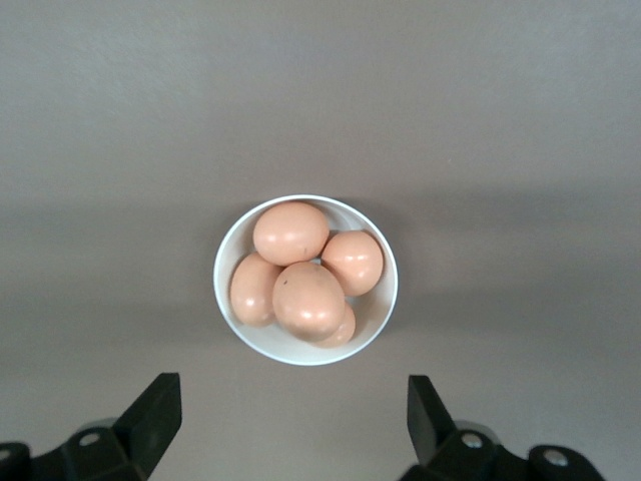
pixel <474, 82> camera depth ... 25.6cm.
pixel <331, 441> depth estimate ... 34.5cm.
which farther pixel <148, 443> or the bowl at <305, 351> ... The bowl at <305, 351>.
